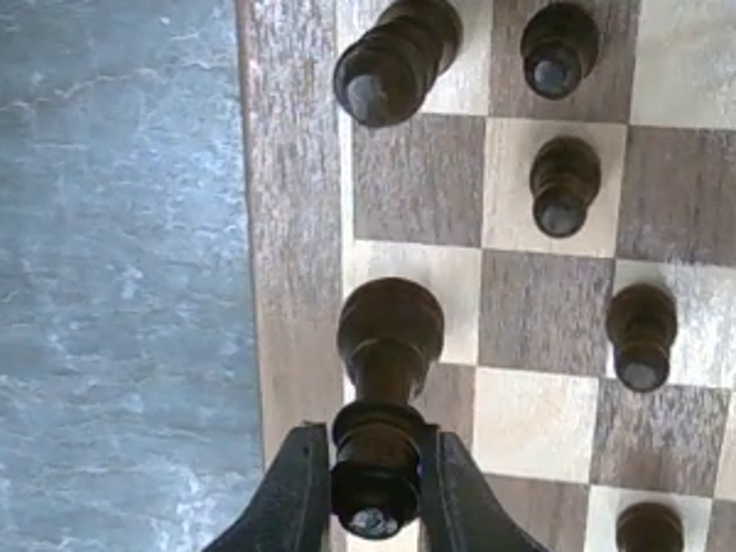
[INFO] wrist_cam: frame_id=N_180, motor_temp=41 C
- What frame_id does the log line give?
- The log line gives a frame_id of N_180.
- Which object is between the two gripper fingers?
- A tall dark chess piece is between the gripper fingers.
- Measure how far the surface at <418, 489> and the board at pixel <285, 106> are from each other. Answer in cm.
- roughly 12.4 centimetres
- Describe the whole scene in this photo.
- A wooden chessboard with several dark chess pieces is seen from above, resting on a mottled blue-grey surface. At the bottom, two dark gripper fingers are positioned around a tall dark piece near the edge of the board.
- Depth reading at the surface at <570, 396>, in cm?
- roughly 25.1 centimetres
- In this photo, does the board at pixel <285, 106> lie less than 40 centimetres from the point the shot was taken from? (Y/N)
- Y
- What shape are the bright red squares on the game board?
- The board has no bright red squares; its squares are light tan and brown.
